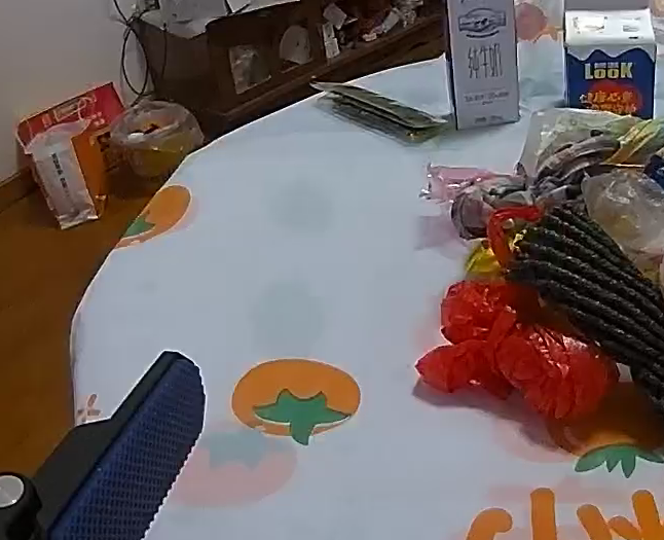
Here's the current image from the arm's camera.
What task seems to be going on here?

Possibly picking up or tidying tabletop items

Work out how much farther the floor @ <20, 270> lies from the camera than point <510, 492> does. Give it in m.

1.42 meters

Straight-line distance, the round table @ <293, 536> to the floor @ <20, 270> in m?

1.67 meters

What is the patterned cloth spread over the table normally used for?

It is used to cover and protect a table's surface.

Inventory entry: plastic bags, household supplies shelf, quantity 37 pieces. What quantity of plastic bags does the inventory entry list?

37 pieces

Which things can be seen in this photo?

Table, cartons, plastic bags, dark ribbed bundle, wooden cabinet, gripper

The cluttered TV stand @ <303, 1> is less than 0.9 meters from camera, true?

No

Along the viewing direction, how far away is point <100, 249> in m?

1.67 meters

